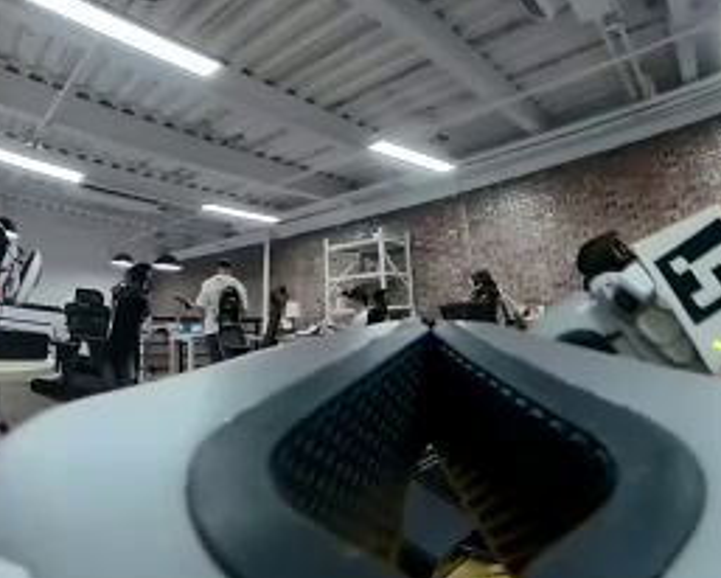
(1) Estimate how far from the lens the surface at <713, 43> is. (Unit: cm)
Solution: 247 cm
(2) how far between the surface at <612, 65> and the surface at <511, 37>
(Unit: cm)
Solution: 108 cm
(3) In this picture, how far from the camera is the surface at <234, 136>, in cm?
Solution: 470 cm
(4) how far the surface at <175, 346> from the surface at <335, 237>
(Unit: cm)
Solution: 238 cm
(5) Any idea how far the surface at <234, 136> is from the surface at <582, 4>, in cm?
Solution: 398 cm
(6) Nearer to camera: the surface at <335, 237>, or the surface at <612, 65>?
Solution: The surface at <612, 65>
